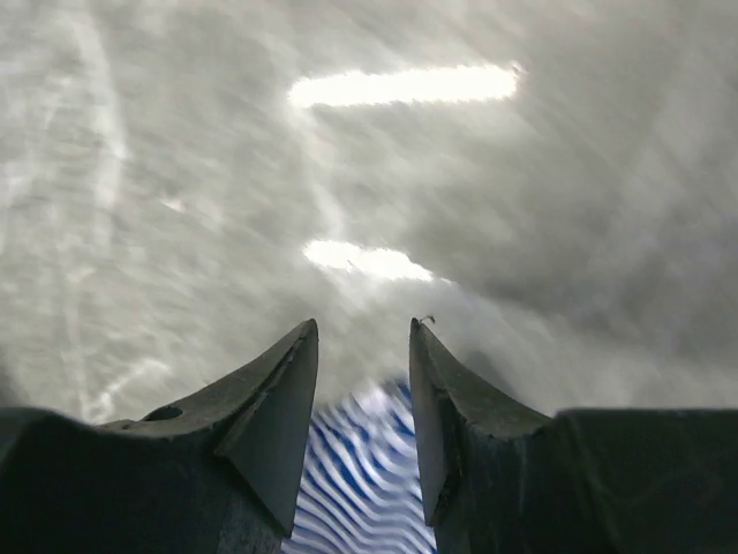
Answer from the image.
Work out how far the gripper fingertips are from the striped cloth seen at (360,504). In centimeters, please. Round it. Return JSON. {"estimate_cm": 14}
